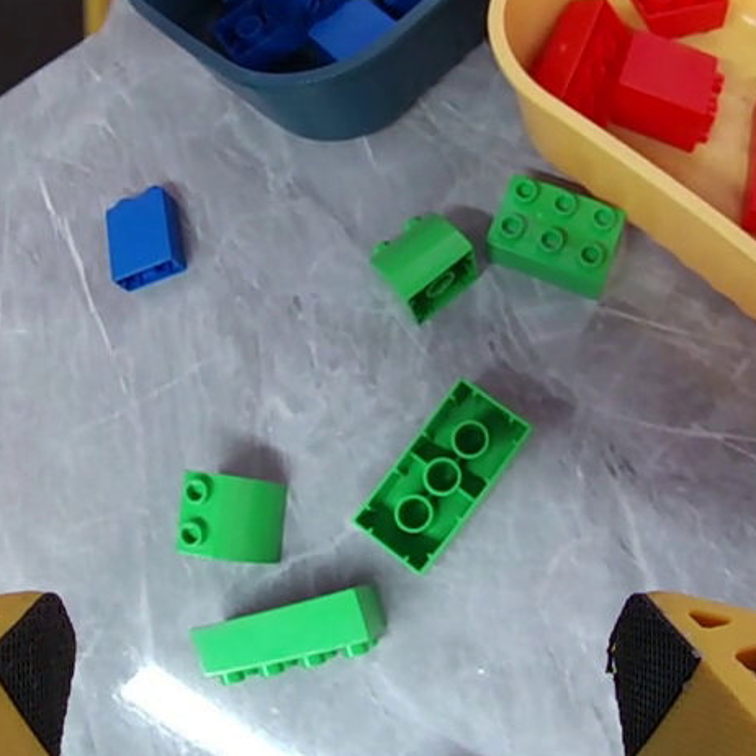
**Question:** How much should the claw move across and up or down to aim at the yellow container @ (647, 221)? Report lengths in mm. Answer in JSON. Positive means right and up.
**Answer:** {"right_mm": 115, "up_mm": 1}

